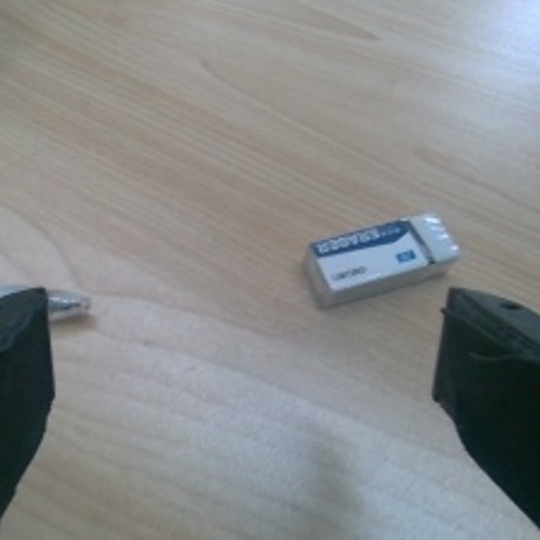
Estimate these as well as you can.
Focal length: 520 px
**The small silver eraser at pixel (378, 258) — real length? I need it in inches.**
1.7 in.

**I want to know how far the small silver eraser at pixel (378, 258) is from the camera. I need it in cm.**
15.3 cm.

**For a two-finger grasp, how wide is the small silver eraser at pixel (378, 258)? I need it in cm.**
2.0 cm.

